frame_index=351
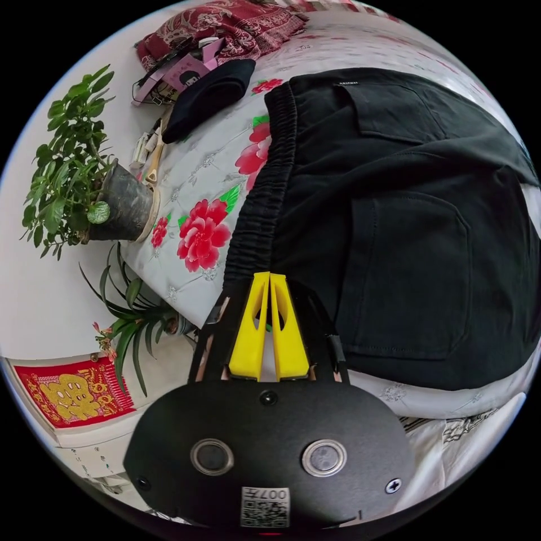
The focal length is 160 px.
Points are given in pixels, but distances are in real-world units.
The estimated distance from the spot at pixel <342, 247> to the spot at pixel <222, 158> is 228 millimeters.
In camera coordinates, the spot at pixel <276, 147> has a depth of 167 millimeters.
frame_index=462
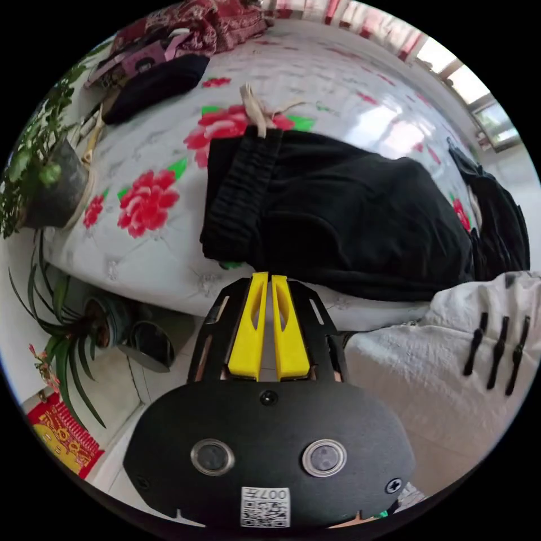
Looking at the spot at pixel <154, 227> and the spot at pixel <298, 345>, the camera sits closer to the spot at pixel <298, 345>.
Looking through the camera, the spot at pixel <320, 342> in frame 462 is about 71 millimeters away.
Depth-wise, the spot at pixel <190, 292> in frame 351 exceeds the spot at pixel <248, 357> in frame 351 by 148 millimeters.
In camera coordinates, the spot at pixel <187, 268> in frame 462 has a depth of 171 millimeters.
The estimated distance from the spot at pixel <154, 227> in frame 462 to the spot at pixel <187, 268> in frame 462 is 78 millimeters.
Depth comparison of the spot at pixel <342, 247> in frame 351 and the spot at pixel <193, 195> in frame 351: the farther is the spot at pixel <193, 195> in frame 351.
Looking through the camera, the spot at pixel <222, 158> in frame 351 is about 206 millimeters away.
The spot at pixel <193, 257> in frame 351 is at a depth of 214 millimeters.
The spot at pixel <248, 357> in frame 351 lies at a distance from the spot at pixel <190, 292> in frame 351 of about 186 millimeters.
